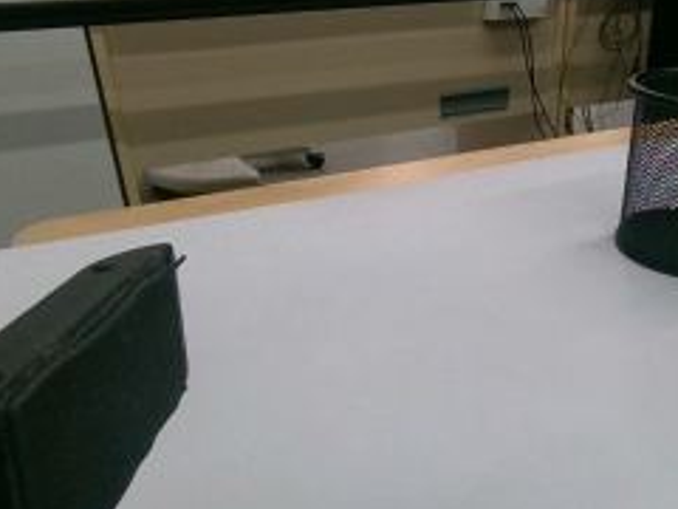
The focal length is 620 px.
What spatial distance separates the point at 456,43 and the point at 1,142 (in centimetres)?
104.1

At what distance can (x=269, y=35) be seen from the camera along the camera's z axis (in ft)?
4.526

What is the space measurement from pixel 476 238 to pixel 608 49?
1537 millimetres

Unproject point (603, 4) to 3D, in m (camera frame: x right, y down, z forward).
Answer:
(0.717, -0.680, 1.568)

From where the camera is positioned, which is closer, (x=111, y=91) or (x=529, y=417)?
(x=529, y=417)

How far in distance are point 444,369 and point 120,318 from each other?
0.683ft

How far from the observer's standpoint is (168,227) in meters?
0.423

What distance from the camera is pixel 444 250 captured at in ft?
1.210

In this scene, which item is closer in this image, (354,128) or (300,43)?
(300,43)

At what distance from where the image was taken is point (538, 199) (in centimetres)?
42.6

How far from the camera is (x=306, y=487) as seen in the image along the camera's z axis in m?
0.218

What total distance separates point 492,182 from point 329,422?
276 millimetres

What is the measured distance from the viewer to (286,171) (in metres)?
2.249

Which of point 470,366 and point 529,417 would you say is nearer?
point 529,417

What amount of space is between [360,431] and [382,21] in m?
1.352

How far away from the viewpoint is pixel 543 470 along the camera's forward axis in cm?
21.4

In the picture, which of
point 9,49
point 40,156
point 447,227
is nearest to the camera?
point 447,227

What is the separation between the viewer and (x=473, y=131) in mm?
1725

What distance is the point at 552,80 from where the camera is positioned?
163.1cm

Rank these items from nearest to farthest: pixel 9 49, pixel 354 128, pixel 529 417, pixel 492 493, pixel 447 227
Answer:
pixel 492 493 < pixel 529 417 < pixel 447 227 < pixel 9 49 < pixel 354 128

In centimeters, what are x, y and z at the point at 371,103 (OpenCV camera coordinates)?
(8.5, -38.2, 153.5)

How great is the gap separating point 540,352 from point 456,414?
0.058 metres

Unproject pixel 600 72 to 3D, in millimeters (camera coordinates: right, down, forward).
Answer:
(747, -521, 1661)
